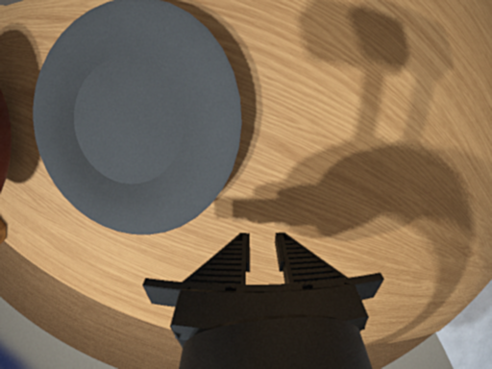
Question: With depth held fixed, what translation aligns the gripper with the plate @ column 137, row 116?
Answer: left: 7.5 cm, up: 7.7 cm

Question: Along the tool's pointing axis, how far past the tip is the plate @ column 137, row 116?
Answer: about 1.1 cm

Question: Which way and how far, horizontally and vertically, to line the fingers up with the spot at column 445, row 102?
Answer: right: 14.6 cm, up: 10.0 cm

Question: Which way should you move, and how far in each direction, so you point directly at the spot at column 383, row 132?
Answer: right: 8.3 cm, up: 6.8 cm

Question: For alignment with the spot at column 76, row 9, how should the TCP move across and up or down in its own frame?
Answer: left: 12.6 cm, up: 16.3 cm

